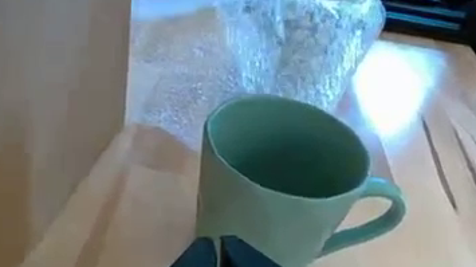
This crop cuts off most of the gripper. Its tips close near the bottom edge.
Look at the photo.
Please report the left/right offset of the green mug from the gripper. right: 5.5 cm
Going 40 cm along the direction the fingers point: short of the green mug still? no
